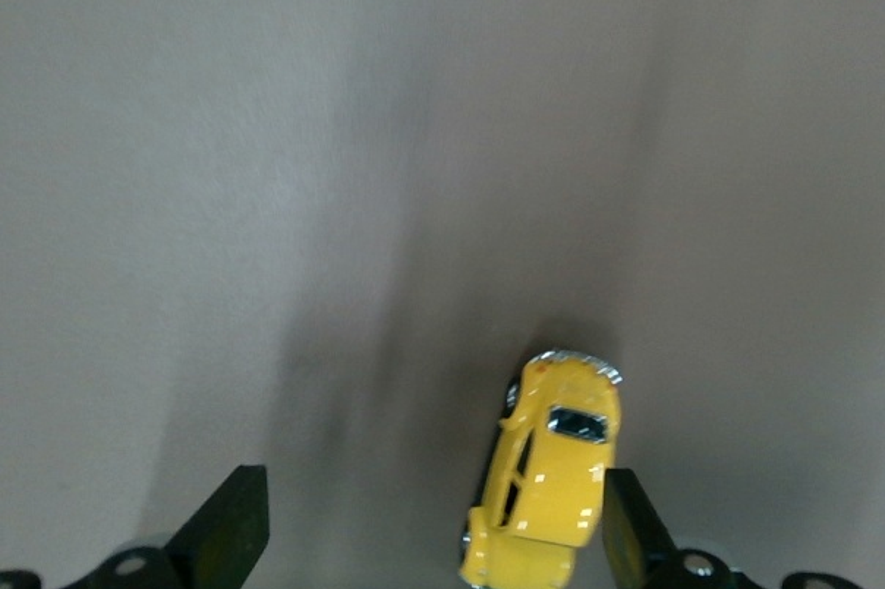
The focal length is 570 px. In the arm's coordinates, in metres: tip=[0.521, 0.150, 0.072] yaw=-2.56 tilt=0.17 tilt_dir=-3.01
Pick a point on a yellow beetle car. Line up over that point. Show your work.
Yellow beetle car: pixel (503, 554)
Going straight down, the gripper lands at: (421, 385)
Offset right in the picture ≈ 0.028 m
Offset up in the picture ≈ -0.064 m
Picture right, in the arm's axes = (cos(yaw), sin(yaw)) = (cos(-2.56), sin(-2.56)) = (-0.836, -0.549)
Picture up, in the arm's axes = (-sin(yaw), cos(yaw)) = (0.549, -0.836)
Move = offset right × picture right + offset up × picture up = 0.028 × (-0.836, -0.549) + (-0.064) × (0.549, -0.836) = (-0.059, 0.038) m
Target = tip + move = (0.521, 0.150) + (-0.059, 0.038) = (0.462, 0.188) m
Distance to move = √((-0.059)² + 0.038²) = 0.070 m
Lined up before moving (within 0.02 m)? 0.070 ≥ 0.02, so no
